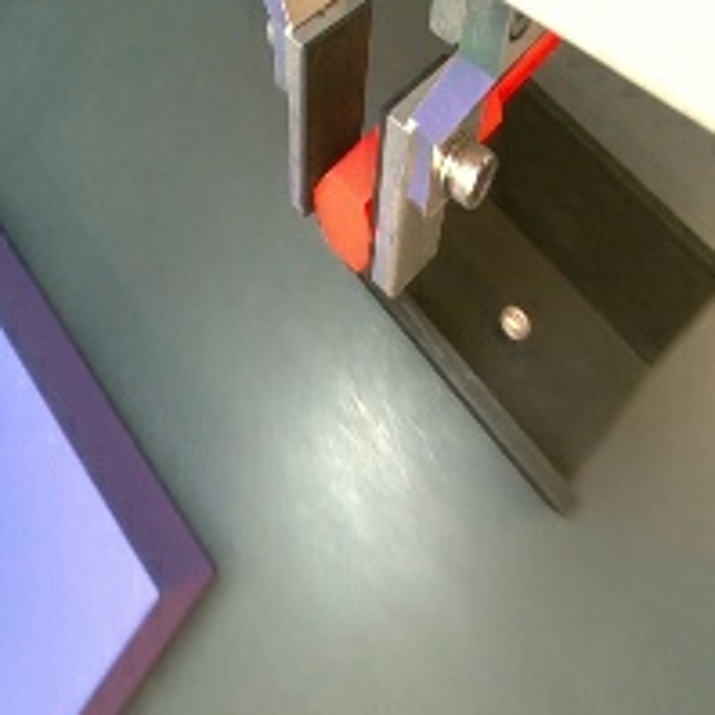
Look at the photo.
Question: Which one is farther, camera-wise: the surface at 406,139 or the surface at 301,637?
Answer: surface at 301,637

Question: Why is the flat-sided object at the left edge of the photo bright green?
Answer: It isn't green; it's purple-blue.

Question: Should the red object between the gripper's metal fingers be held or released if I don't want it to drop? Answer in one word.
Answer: Held

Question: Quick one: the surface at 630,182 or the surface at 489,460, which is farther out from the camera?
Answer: surface at 489,460

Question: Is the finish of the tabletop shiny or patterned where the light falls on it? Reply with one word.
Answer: Shiny

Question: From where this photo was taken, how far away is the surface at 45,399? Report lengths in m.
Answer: 0.230

